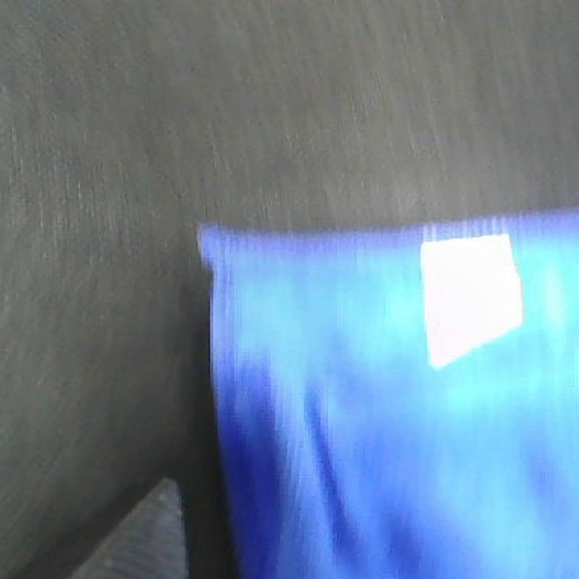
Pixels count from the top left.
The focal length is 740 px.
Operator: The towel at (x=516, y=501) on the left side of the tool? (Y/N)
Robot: N
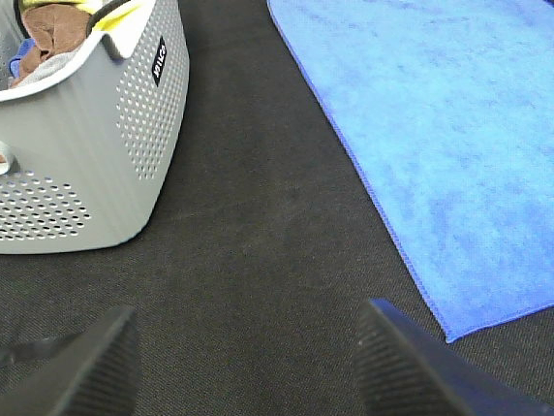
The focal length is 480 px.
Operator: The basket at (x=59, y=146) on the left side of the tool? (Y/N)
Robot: Y
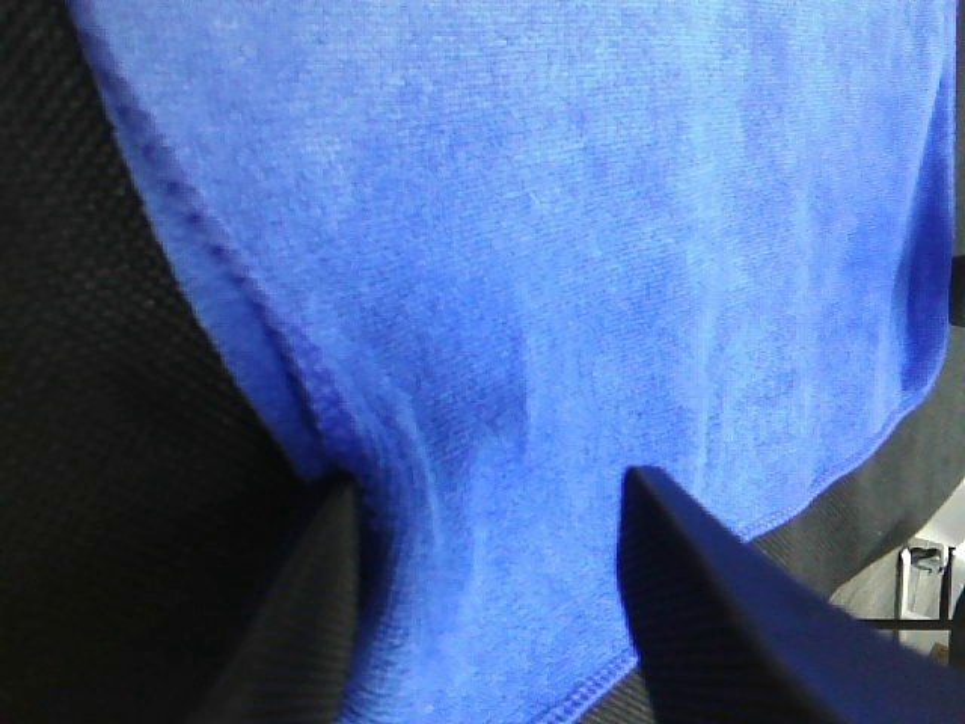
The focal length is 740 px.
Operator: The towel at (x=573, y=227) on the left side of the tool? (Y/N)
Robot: N
